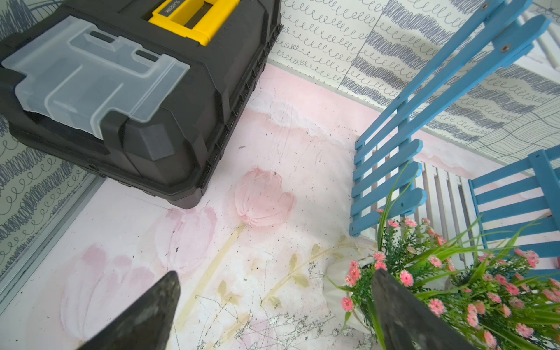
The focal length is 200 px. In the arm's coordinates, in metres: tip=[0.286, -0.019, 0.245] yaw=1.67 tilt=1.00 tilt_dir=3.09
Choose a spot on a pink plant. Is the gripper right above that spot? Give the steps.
Pink plant: pixel (425, 273)
Where the gripper would land: (241, 286)
Gap right in the image ≈ 0.178 m
Gap up in the image ≈ 0.009 m
Image right, in the arm's axes = (cos(yaw), sin(yaw)) = (cos(1.67), sin(1.67)) = (-0.099, 0.995)
Image up, in the arm's axes = (-sin(yaw), cos(yaw)) = (-0.995, -0.099)
Move = gap right · image right + gap up · image up = 0.178 · (-0.099, 0.995) + 0.009 · (-0.995, -0.099) = (-0.027, 0.176) m
New position = tip + move = (0.286, -0.019) + (-0.027, 0.176) = (0.259, 0.157) m
Length of the move = √((-0.027)² + 0.176²) = 0.178 m
Lined up (within 0.02 m)? 0.178 ≥ 0.02, so no
